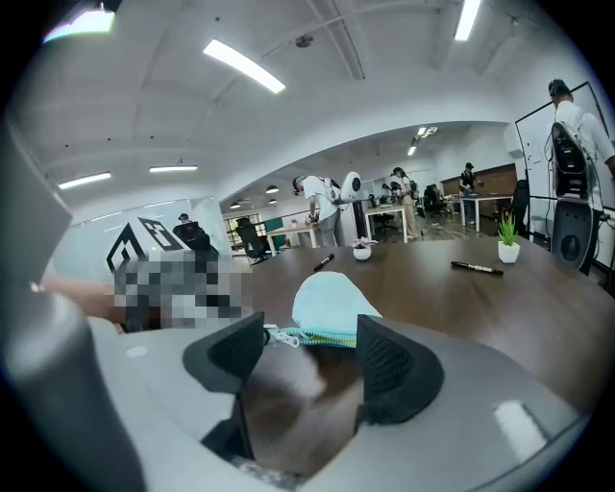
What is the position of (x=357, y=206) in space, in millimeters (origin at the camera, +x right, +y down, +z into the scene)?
(896, -698, 2609)

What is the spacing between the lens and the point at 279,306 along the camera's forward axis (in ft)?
1.095

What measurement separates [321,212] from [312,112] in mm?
2227

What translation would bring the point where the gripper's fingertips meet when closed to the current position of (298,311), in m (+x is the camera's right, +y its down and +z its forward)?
(-0.015, 0.072, 0.141)

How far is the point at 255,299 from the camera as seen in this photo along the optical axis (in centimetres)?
38.6

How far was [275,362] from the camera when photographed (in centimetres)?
17.9

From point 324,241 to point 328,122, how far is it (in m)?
2.314

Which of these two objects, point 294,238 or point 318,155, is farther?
point 294,238

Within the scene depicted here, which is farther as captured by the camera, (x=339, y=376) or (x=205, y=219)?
(x=205, y=219)

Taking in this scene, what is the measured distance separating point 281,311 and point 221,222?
539.5 centimetres

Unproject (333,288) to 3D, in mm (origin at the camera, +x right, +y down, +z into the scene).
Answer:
(46, 88, 271)

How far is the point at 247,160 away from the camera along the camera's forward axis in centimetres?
347.2

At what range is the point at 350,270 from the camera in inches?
17.27

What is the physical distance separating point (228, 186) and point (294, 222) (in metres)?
3.325

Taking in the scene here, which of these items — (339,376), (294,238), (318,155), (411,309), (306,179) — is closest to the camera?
(339,376)

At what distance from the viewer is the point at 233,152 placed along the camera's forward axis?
355.2 cm

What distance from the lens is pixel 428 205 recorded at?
4012 millimetres

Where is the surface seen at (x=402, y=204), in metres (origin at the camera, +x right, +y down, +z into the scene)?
(1.843, -0.783, 2.578)

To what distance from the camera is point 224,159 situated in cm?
380.7

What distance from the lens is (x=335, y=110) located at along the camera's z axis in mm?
2162

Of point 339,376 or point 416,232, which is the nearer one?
point 339,376

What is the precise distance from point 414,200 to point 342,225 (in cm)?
163.7

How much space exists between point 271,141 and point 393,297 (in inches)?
152.05

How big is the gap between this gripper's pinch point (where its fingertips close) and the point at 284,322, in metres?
0.204

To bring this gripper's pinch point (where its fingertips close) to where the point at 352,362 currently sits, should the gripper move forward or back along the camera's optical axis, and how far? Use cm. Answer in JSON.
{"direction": "forward", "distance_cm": 5.2}

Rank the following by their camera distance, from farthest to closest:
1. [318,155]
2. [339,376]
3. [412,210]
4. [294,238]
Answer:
1. [294,238]
2. [318,155]
3. [412,210]
4. [339,376]

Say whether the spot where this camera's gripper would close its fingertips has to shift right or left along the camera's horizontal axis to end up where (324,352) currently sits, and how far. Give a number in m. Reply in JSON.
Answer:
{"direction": "right", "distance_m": 0.028}
